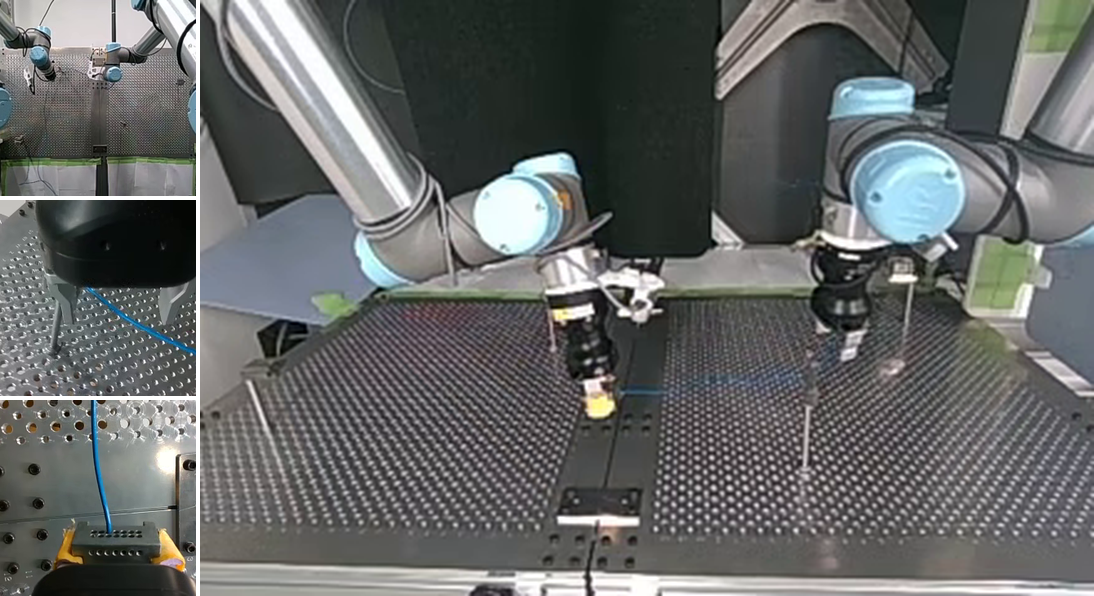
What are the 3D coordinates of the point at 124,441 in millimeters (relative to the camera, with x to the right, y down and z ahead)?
(24, -51, 220)

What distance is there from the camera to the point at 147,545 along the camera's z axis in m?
0.11

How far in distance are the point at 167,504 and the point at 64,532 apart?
101 mm

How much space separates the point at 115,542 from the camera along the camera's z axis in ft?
0.37

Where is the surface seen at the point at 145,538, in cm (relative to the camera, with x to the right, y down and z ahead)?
(2.2, 1.9, 11.3)

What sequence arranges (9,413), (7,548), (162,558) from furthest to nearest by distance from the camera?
(7,548) > (9,413) > (162,558)

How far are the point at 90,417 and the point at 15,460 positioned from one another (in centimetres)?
7.5

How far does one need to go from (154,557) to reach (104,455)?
0.426 ft

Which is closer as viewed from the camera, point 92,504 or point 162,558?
point 162,558

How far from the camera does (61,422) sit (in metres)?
0.21

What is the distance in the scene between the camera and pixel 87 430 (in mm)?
216

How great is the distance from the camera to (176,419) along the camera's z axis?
218 millimetres

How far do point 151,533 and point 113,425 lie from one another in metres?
0.13

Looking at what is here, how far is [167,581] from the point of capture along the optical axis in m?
0.07

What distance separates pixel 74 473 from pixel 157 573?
0.16 metres

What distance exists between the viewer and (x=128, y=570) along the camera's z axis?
8.0 cm

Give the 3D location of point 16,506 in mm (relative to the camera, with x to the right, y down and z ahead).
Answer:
(-73, 8, 226)

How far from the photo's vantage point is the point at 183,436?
222mm

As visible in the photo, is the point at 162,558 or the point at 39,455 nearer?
the point at 162,558

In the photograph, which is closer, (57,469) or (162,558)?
(162,558)

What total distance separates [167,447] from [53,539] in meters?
0.14

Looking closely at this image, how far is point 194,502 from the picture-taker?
23.0 centimetres

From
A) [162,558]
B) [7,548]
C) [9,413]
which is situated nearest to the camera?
[162,558]
